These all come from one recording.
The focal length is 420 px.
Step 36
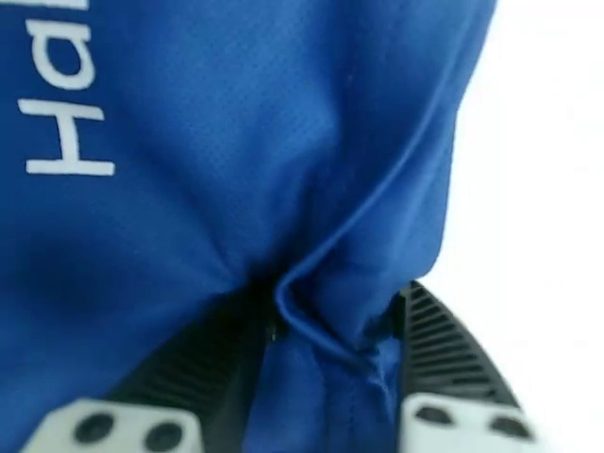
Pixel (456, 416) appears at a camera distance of 8 cm.
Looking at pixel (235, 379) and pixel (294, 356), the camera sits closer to pixel (235, 379).
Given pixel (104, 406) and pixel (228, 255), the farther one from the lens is pixel (228, 255).
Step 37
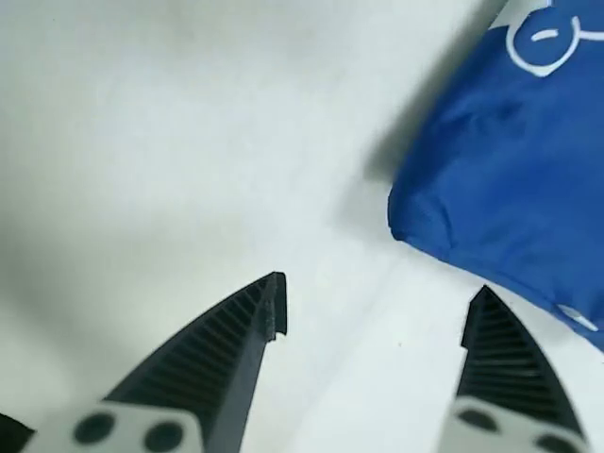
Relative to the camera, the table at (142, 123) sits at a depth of 20 cm.
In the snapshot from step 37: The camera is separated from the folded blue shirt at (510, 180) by 18 cm.
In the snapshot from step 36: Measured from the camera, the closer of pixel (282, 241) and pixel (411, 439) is pixel (411, 439).
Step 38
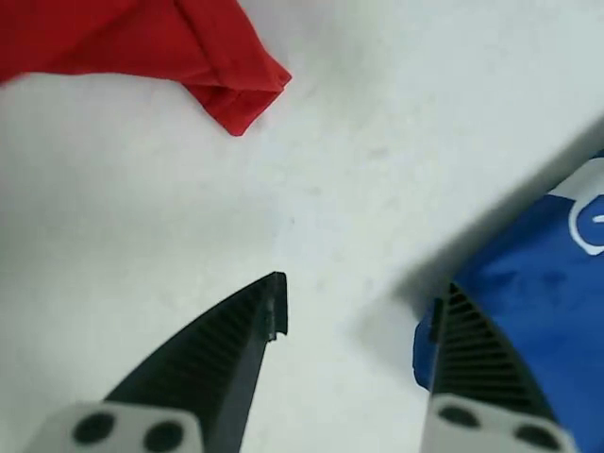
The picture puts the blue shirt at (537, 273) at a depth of 17 cm.
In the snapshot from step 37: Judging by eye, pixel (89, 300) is 23 cm from the camera.
